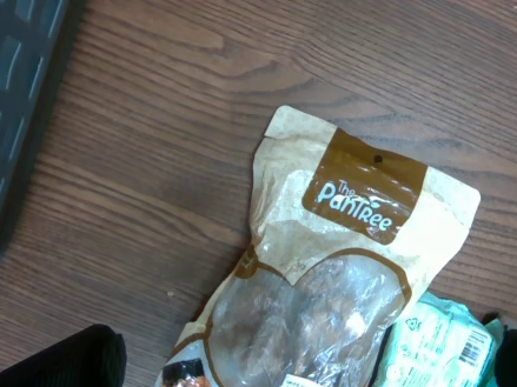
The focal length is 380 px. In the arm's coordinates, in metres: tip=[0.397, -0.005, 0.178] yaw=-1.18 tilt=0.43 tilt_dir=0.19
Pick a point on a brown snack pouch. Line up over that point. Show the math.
Brown snack pouch: pixel (316, 282)
Spot straight below the gripper: (281, 257)
Error right in the picture ≈ 0.022 m
Error up in the picture ≈ -0.017 m
Picture right, in the arm's axes = (cos(yaw), sin(yaw)) = (cos(-1.18), sin(-1.18)) = (0.381, -0.925)
Picture up, in the arm's axes = (-sin(yaw), cos(yaw)) = (0.925, 0.381)
Move = error right * picture right + error up * picture up = 0.022 * (0.381, -0.925) + (-0.017) * (0.925, 0.381) = (-0.007, -0.027) m
Goal = tip + move = (0.397, -0.005) + (-0.007, -0.027) = (0.390, -0.032) m
Length of the move = sqrt((-0.007)^2 + (-0.027)^2) = 0.028 m
Lined up already (within 0.02 m)? 0.028 >= 0.02, so no
